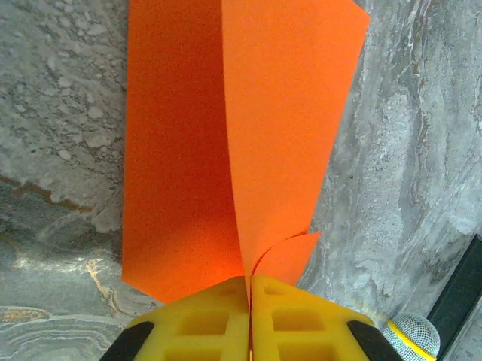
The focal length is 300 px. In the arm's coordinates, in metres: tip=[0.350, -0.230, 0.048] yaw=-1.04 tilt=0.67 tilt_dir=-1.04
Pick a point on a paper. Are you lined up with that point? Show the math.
Paper: pixel (227, 135)
Spot straight below the gripper: (212, 257)
Error right in the picture ≈ 0.010 m
Error up in the picture ≈ 0.043 m
Picture right, in the arm's axes = (cos(yaw), sin(yaw)) = (cos(-1.04), sin(-1.04)) = (0.506, -0.862)
Picture up, in the arm's axes = (-sin(yaw), cos(yaw)) = (0.862, 0.506)
Move = error right * picture right + error up * picture up = 0.010 * (0.506, -0.862) + 0.043 * (0.862, 0.506) = (0.042, 0.013) m
Target = tip + move = (0.350, -0.230) + (0.042, 0.013) = (0.392, -0.217) m
Distance to move = sqrt(0.042^2 + 0.013^2) = 0.044 m
Lined up (within 0.02 m)? 0.044 >= 0.02, so no
